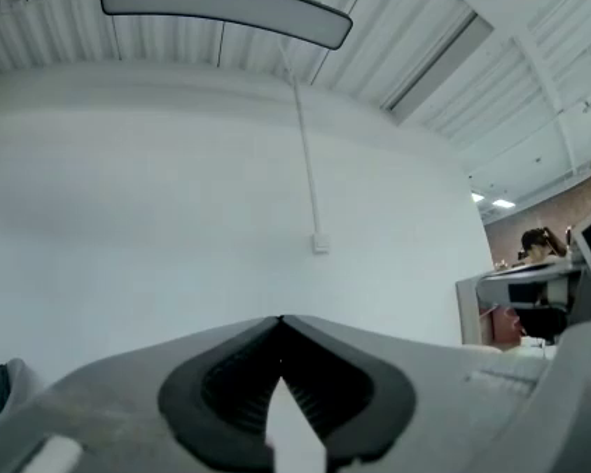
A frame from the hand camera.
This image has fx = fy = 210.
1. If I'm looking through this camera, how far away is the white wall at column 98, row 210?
~0.658 m.
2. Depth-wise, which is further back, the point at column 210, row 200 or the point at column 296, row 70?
The point at column 296, row 70.
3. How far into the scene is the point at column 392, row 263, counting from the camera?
~1.172 m.
